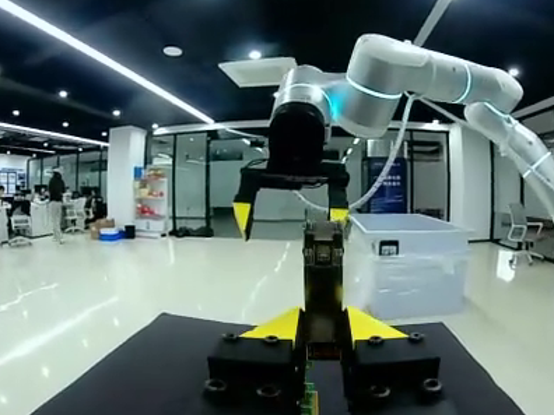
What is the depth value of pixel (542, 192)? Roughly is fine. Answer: 46 centimeters.
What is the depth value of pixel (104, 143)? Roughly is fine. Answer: 597 centimeters.
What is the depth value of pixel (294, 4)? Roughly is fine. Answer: 227 centimeters.
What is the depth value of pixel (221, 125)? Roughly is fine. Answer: 589 centimeters.
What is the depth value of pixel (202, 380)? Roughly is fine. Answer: 43 centimeters.
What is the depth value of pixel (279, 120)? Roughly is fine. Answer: 34 centimeters.
